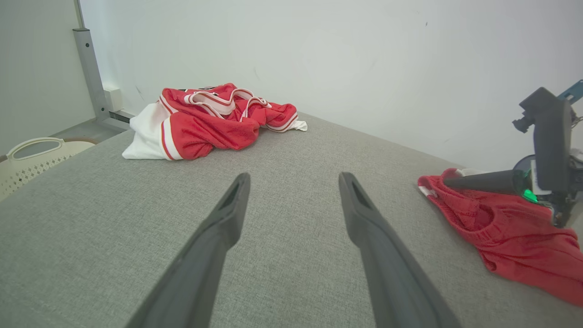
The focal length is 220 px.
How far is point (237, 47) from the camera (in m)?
0.638
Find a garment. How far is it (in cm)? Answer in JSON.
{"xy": [199, 120], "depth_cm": 29.2}
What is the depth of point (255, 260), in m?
0.203
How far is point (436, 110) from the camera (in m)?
0.575
